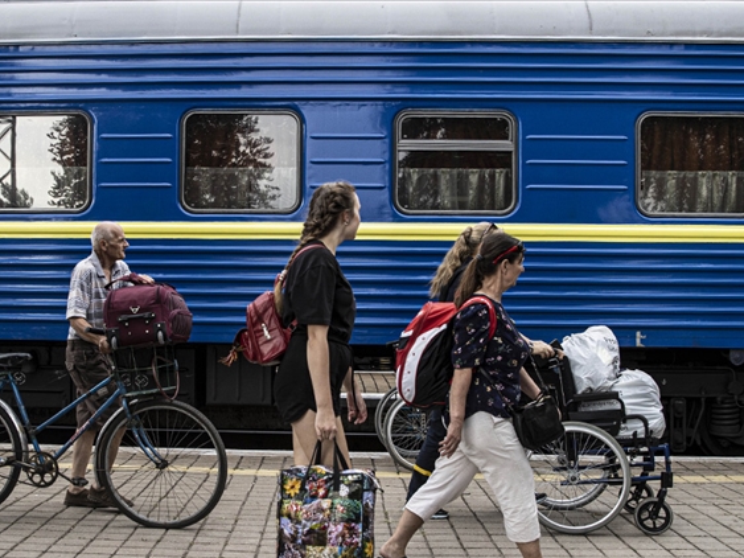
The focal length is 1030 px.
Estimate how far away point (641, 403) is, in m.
5.859
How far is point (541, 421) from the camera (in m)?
4.590
